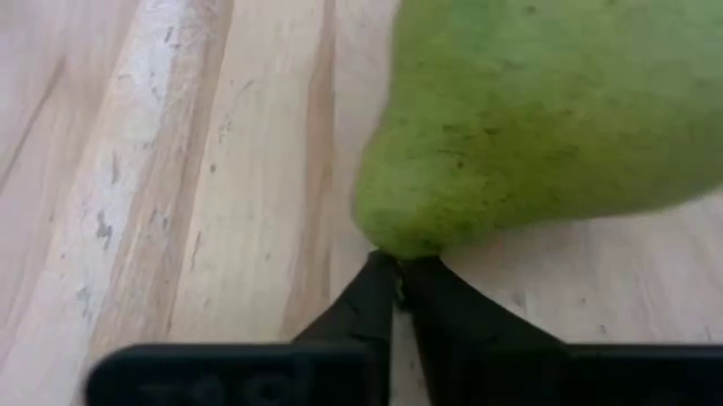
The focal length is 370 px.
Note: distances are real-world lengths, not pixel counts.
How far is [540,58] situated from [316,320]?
0.07 meters

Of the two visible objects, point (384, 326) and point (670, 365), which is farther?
point (384, 326)

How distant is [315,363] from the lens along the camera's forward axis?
0.115ft

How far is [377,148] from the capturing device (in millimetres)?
95

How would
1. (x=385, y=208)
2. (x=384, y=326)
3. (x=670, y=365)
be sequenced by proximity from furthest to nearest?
(x=385, y=208), (x=384, y=326), (x=670, y=365)

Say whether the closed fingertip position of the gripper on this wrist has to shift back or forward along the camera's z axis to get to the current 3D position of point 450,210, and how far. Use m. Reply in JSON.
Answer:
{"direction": "back", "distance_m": 0.023}

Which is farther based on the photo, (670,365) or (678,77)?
(678,77)

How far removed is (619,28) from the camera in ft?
0.22

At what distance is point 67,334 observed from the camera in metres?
0.09

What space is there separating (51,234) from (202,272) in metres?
0.04

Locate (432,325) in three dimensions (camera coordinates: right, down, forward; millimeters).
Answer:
(15, 25, 78)

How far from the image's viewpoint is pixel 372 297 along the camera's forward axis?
75mm

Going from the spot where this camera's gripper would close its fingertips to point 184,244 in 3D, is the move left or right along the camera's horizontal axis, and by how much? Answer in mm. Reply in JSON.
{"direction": "left", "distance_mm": 61}

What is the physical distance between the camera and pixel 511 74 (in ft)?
0.24

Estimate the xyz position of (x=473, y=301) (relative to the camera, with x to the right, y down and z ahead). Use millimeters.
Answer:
(22, 19, 73)

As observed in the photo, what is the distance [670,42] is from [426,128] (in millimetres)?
46

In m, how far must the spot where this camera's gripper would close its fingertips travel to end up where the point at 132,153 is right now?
0.09

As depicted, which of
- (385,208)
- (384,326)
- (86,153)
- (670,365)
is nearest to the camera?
(670,365)

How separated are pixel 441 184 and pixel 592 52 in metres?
0.04

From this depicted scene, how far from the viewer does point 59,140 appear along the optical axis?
0.11 m

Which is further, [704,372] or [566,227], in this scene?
[566,227]

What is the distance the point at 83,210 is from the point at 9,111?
0.04m

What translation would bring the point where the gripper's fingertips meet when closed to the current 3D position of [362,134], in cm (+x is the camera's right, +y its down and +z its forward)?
(-1.1, -4.1, 0.9)

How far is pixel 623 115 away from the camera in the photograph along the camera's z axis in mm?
68

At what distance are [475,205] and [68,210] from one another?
0.368 ft

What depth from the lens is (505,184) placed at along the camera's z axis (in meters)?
0.08

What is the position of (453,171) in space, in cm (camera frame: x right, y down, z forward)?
(2.1, -0.8, 8.4)
